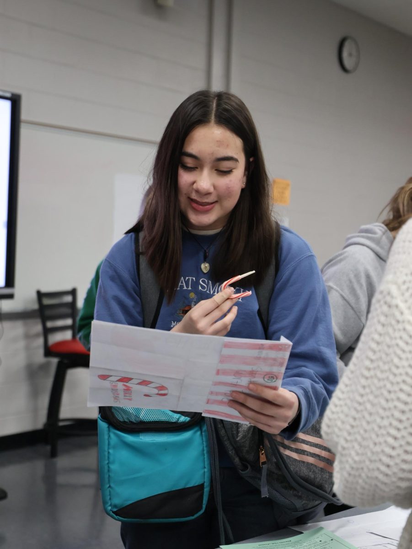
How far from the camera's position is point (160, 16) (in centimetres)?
430

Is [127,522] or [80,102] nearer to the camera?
[127,522]

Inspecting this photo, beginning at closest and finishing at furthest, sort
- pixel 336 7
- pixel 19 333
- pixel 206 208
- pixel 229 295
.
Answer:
1. pixel 229 295
2. pixel 206 208
3. pixel 19 333
4. pixel 336 7

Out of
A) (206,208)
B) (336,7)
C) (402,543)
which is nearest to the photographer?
(402,543)

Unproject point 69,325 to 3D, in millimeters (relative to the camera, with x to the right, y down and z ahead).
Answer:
(-931, 344, 3977)

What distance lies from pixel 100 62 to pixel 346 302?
3.12m

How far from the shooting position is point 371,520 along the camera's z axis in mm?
1187

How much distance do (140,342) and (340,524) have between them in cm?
59

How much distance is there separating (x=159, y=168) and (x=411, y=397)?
901 mm

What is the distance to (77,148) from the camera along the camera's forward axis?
13.0ft

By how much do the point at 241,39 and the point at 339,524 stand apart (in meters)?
4.33

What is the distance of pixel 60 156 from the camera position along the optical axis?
3.88 metres

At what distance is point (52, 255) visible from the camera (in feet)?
12.8

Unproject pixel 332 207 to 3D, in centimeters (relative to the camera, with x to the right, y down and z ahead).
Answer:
(123, -65, 566)

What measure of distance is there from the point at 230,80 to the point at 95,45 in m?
1.18

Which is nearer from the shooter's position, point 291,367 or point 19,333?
point 291,367

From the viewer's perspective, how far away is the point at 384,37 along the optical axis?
233 inches

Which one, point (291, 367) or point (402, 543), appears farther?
point (291, 367)

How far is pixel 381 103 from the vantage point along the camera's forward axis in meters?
6.01

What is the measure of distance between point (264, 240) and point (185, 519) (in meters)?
0.60

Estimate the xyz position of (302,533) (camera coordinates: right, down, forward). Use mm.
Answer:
(182, 491, 1107)

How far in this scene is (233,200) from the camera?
4.18 feet

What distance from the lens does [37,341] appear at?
153 inches
